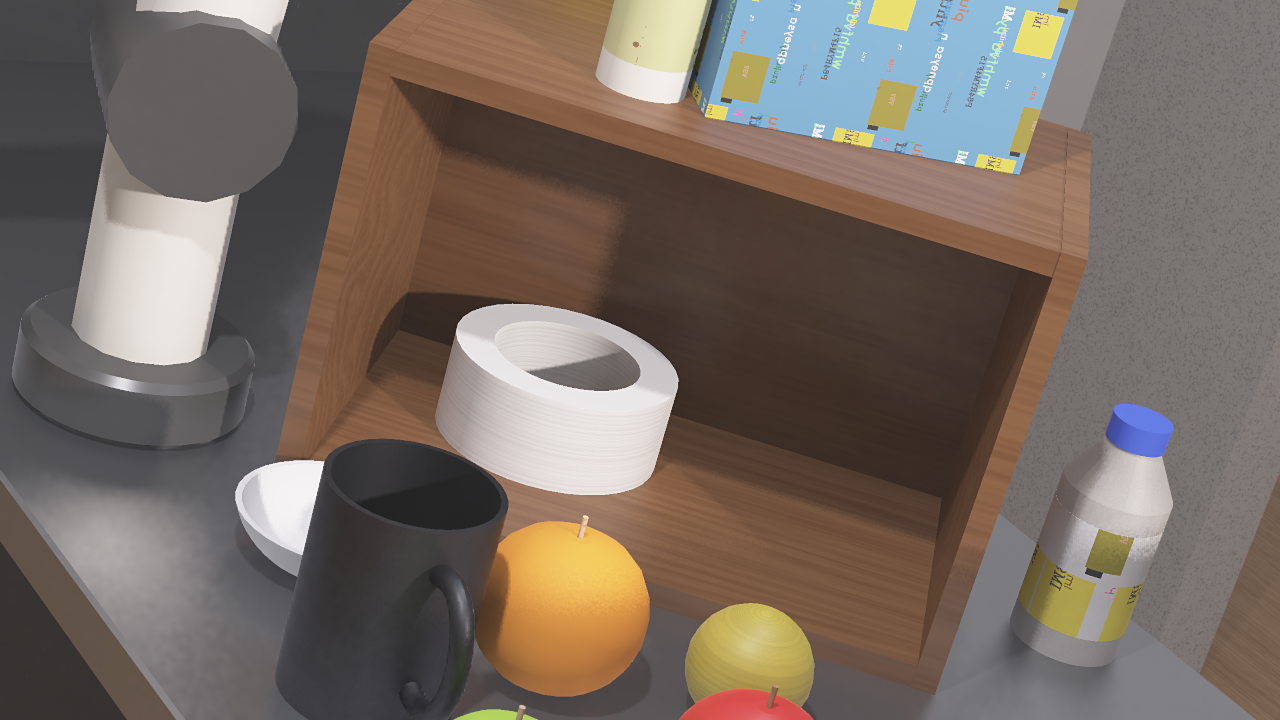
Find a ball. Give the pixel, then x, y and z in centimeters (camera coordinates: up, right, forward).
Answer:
(750, 654), at (-12.6, 4.7, 113.0)

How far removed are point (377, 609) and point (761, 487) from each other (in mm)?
352

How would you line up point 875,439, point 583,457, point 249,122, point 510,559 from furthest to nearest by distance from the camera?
point 875,439 > point 583,457 > point 249,122 > point 510,559

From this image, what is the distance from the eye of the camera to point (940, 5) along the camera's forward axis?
1.188 meters

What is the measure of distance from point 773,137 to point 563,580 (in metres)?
0.229

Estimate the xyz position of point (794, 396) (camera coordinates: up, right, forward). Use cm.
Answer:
(-1.9, 8.2, 140.2)

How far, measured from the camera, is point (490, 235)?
139.7 cm

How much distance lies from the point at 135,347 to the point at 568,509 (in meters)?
0.222

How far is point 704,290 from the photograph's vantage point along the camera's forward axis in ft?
4.556

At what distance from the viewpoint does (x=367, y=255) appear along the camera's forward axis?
1257mm

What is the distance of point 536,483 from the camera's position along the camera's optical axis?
1.298m

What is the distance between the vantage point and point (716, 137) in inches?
46.13

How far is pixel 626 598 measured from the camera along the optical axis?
44.17 inches

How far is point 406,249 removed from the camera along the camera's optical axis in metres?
1.368

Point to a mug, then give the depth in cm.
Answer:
(390, 583), 105.1 cm

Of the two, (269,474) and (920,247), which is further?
(920,247)

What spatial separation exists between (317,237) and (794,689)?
52.6cm

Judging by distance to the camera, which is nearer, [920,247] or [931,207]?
[931,207]

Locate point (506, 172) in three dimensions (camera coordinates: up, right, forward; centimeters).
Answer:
(9.8, -7.0, 138.3)
